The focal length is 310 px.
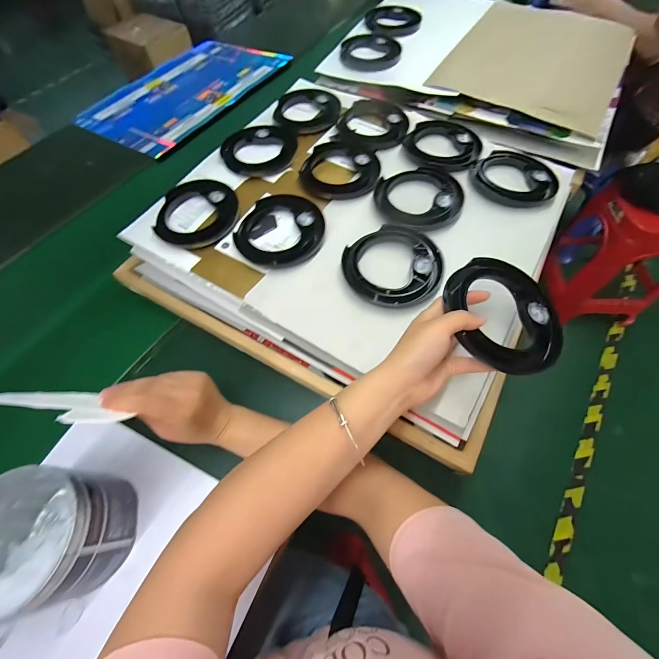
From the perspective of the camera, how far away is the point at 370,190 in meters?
0.491

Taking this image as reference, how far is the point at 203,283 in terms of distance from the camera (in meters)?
0.444

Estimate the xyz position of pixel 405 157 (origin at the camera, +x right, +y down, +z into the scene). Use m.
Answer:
(0.129, -0.290, 0.527)

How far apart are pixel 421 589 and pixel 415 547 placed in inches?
1.14

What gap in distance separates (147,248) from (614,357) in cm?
158.6

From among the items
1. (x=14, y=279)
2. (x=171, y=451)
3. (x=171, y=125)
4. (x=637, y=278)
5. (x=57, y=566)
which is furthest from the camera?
(x=637, y=278)

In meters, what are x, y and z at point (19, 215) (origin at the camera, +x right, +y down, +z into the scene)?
(-0.674, -0.247, 0.690)

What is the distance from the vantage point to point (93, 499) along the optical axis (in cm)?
32.3

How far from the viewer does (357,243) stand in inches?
17.22

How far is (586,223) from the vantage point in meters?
1.293

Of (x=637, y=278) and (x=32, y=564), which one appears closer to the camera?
(x=32, y=564)

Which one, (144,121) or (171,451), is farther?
(144,121)

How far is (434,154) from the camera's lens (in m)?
0.532

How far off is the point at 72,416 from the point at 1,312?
1.735ft

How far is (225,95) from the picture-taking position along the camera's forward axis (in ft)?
2.931

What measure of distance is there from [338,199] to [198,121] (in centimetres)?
60.5

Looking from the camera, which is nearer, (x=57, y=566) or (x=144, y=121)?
(x=57, y=566)

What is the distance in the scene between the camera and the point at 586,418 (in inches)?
43.78

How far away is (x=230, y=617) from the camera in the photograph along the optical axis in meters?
0.211

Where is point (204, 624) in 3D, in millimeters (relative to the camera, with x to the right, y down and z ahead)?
(-78, 184, 192)

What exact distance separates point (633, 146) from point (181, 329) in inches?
55.95

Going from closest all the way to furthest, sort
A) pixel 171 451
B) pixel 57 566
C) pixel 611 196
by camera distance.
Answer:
pixel 57 566 < pixel 171 451 < pixel 611 196

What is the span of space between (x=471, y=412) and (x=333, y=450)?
18.1 centimetres
